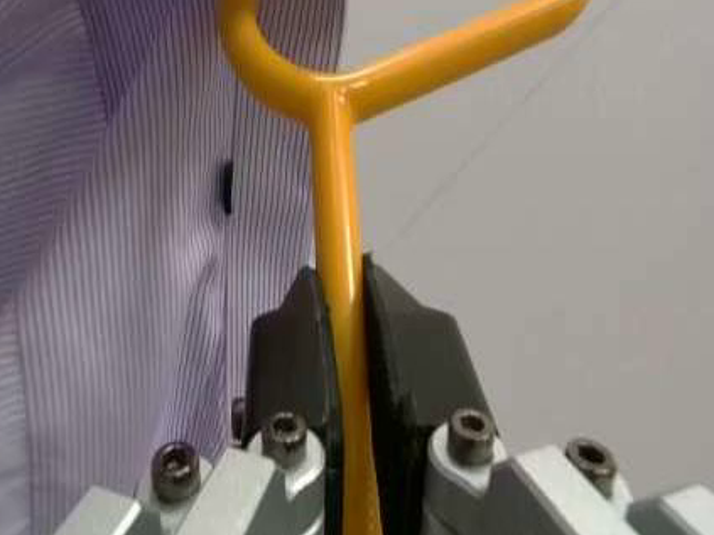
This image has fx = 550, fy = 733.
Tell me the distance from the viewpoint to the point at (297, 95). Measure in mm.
approximately 140 millimeters
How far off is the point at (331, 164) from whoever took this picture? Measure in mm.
approximately 135 millimeters
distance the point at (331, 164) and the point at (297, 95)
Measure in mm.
approximately 17 millimeters
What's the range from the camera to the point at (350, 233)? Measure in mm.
approximately 129 millimeters
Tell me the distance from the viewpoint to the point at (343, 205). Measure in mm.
approximately 131 millimeters
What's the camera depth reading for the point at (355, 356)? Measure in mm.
approximately 118 millimeters
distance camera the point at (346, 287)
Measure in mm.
approximately 123 millimeters
